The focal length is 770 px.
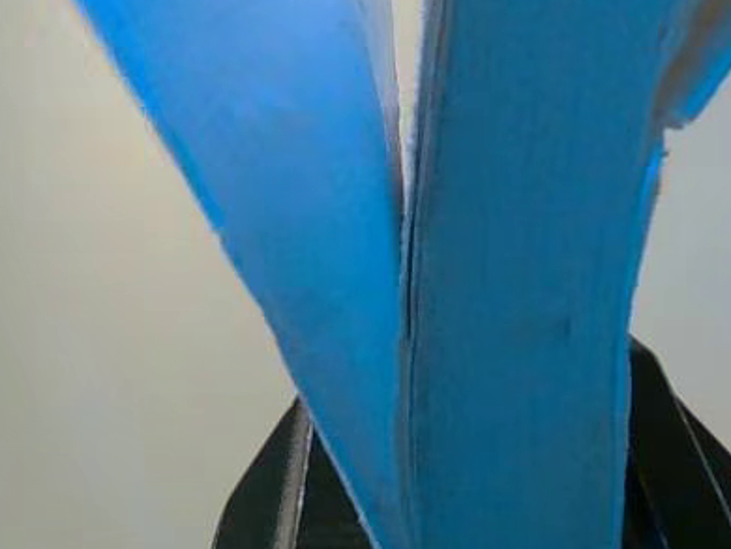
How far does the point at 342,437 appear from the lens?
2.39 inches

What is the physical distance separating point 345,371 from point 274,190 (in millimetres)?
16

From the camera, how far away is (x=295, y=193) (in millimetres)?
61

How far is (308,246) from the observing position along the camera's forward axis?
0.199 feet

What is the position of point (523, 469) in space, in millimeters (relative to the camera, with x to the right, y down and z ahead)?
(12, 15, 59)

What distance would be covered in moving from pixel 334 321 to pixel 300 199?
0.033ft

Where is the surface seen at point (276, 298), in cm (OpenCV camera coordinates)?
(-0.7, 0.2, 6.2)

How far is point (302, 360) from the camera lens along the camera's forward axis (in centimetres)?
6.2

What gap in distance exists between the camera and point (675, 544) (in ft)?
0.202

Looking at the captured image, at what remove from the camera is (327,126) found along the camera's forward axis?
0.200ft

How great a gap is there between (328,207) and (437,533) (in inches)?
1.08

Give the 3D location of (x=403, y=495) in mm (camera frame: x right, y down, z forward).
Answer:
(3, 18, 61)

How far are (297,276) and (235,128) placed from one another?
1.3 centimetres

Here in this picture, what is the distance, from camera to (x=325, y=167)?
61 mm

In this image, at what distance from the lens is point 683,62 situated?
2.33 inches

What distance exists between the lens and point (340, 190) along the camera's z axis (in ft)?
0.199
